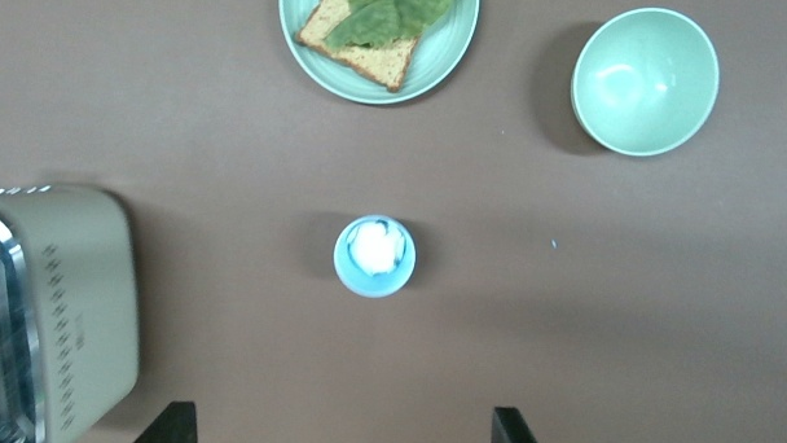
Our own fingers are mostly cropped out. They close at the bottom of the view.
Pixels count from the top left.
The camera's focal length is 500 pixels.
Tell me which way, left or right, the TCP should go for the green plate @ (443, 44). right
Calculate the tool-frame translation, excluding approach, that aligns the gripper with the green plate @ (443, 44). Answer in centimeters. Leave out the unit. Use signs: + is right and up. 7.8, 23.6
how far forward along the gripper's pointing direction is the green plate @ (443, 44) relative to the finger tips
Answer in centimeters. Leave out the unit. 37.4
